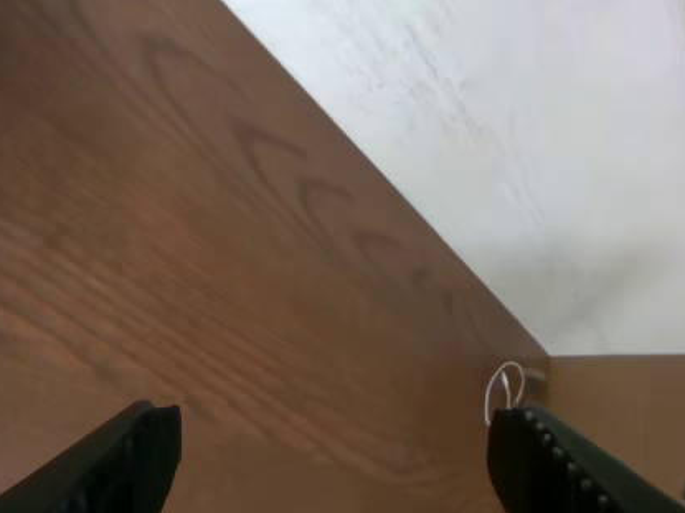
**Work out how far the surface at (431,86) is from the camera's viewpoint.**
Approx. 21.6 inches.

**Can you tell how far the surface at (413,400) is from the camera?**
Approx. 27.4 inches.

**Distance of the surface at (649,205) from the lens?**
Approx. 25.6 inches.

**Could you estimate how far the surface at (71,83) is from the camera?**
Approx. 14.8 inches.

